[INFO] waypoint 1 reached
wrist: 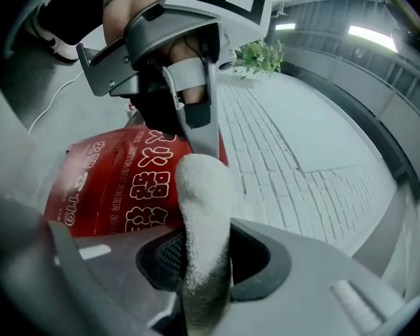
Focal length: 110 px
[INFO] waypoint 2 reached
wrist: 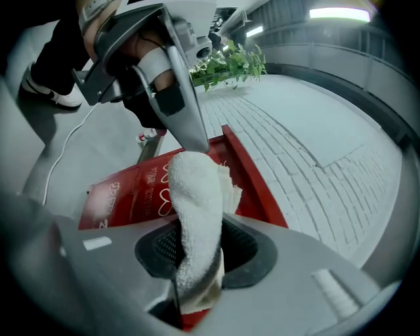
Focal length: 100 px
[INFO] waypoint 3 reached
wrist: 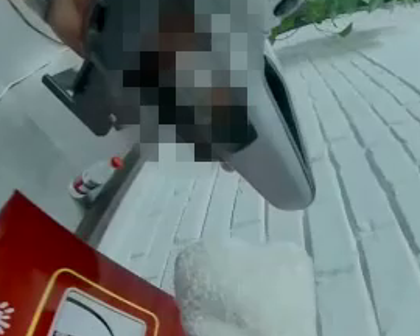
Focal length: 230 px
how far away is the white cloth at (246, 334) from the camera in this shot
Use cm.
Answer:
6.4
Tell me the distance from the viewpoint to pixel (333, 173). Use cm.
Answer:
35.9
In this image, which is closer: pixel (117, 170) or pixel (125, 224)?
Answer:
pixel (125, 224)
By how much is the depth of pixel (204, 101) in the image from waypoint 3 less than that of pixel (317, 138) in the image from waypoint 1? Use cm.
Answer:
44.0
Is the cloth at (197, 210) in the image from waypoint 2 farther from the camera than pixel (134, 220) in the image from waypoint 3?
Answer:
No.
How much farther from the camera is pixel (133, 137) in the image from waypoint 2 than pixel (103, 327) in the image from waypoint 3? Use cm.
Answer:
50.4
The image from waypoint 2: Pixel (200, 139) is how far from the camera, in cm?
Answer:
9.5
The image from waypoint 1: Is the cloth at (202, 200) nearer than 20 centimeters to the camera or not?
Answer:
Yes.
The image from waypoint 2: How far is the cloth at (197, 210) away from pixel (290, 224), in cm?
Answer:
36.6
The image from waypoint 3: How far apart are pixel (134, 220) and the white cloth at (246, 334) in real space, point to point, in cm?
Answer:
60.1
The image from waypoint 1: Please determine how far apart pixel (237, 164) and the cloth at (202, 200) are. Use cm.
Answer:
40.4
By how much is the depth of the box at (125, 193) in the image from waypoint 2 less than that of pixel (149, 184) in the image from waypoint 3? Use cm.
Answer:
57.6
